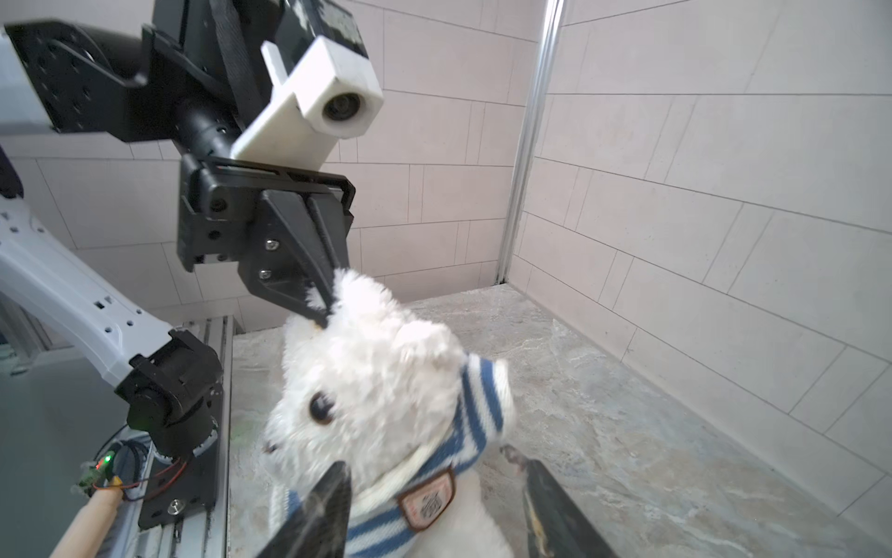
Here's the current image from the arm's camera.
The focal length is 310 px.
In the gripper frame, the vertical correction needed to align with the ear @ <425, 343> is 1.0 cm up.
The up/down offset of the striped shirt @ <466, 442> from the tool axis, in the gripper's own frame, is 3.3 cm down.
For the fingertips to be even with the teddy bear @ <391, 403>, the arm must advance 3.8 cm.
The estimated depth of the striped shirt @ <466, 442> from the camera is 14.5 cm.
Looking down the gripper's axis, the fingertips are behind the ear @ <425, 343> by 5.2 cm.
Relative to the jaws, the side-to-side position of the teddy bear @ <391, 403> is 1.5 cm to the left.
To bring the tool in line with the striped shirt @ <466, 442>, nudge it right.
